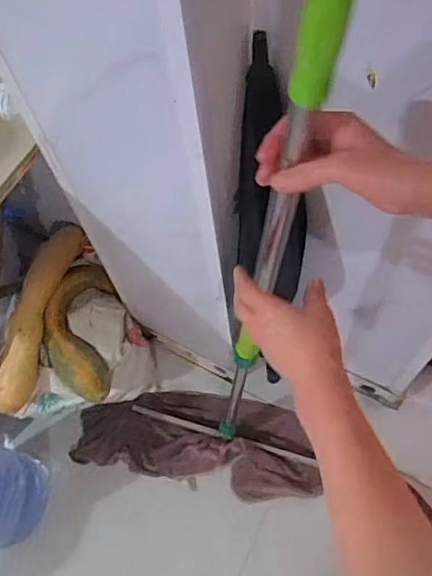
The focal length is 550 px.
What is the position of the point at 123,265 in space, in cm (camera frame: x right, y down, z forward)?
(-19.0, -4.8, 111.8)

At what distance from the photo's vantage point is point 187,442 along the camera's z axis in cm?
136.7

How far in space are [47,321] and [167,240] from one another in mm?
567

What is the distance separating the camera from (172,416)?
143.3 centimetres

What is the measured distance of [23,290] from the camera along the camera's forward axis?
1.30 meters

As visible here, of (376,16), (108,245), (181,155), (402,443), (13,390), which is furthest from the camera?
(402,443)

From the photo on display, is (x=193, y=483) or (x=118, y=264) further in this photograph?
(x=193, y=483)

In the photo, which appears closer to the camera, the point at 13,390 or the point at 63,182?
the point at 63,182

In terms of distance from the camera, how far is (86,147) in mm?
749

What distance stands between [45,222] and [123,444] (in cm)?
65.8

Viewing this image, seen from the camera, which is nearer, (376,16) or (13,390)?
(376,16)

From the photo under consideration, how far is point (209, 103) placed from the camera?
2.207 ft

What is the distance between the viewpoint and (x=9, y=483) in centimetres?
129.1

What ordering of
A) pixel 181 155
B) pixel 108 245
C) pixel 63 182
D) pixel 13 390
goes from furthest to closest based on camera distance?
1. pixel 13 390
2. pixel 108 245
3. pixel 63 182
4. pixel 181 155

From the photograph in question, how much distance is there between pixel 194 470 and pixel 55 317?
19.44 inches

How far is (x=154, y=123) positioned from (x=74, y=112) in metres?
0.14

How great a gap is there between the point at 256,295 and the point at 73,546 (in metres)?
1.04

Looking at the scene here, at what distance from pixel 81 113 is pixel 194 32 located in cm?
19.2

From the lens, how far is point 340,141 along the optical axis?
467mm

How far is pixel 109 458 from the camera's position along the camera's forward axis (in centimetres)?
138.2

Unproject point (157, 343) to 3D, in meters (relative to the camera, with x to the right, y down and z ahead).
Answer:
(-0.166, 0.154, 1.555)

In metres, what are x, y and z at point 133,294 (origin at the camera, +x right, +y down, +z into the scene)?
(-0.193, 0.012, 1.270)

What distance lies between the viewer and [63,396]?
1.35 metres
